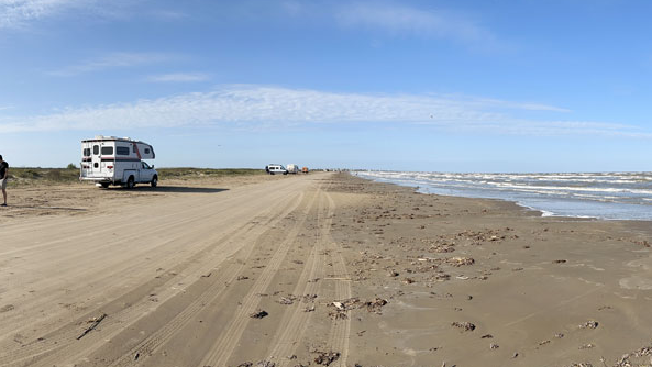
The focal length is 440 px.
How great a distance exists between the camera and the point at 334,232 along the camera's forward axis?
1184cm

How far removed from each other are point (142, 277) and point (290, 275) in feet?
7.40

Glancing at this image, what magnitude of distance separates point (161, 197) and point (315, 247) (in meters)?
14.9

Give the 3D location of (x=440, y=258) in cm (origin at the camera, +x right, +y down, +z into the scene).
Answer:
(217, 145, 844)

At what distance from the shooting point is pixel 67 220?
480 inches

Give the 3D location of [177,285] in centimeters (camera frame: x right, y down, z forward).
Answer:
(-213, 146, 623)

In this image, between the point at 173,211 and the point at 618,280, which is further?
the point at 173,211

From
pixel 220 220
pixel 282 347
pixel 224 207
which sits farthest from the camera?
pixel 224 207

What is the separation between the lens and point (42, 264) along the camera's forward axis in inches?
275

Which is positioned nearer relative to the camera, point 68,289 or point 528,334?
point 528,334

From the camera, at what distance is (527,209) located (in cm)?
1877

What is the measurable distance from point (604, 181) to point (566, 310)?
56324 mm

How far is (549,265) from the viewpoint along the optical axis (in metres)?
7.73

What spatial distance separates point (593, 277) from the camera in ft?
22.5

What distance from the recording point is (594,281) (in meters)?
6.59

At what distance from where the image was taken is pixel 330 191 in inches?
1227

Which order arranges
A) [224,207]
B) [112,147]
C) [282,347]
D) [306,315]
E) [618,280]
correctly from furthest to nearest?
[112,147]
[224,207]
[618,280]
[306,315]
[282,347]

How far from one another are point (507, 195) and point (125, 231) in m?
25.1

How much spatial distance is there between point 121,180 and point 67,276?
2134cm

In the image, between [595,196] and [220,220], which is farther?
[595,196]

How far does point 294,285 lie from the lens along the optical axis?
6.47 metres

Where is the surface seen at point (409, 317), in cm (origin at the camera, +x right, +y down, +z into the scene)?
(98, 158, 520)

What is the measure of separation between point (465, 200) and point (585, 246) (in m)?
14.5
